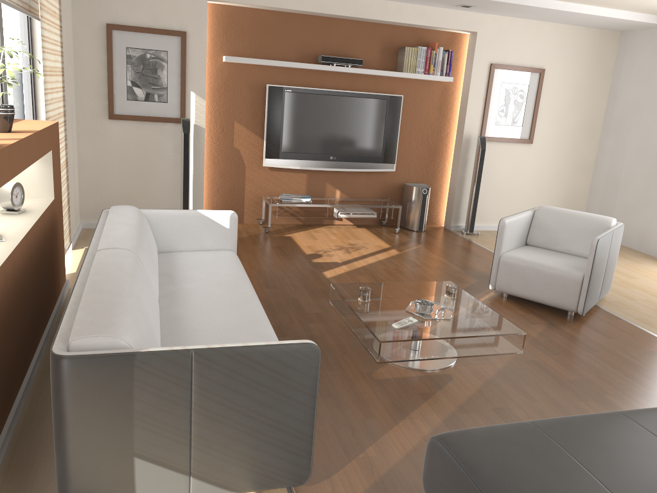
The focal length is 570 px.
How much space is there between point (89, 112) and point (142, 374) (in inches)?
172

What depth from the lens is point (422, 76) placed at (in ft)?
21.2

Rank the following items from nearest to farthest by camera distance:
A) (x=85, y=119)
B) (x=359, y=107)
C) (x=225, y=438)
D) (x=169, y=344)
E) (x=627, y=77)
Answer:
(x=225, y=438), (x=169, y=344), (x=85, y=119), (x=359, y=107), (x=627, y=77)

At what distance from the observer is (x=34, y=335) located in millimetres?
3053

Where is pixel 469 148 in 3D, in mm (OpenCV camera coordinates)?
(1692, -1177, 6820)

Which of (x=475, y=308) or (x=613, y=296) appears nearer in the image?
(x=475, y=308)

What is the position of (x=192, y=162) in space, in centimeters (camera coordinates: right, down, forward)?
(-142, -87, 595)

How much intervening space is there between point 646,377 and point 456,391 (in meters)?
1.29

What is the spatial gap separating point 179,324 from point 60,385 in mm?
986

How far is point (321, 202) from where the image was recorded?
249 inches

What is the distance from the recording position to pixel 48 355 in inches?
125

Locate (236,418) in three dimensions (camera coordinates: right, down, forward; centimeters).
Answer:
(-33, 62, 205)

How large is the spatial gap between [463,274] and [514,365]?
182 centimetres

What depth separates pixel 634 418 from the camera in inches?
92.0

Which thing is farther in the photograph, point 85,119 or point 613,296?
point 85,119

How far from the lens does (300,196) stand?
639 centimetres

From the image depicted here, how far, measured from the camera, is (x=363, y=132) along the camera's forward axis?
21.5 feet

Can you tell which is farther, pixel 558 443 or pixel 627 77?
pixel 627 77

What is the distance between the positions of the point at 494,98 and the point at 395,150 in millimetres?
1317

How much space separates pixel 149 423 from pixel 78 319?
0.44m

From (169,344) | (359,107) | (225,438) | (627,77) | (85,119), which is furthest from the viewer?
(627,77)

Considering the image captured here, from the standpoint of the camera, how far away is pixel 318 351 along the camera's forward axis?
6.84 ft

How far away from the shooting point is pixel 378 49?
21.1ft
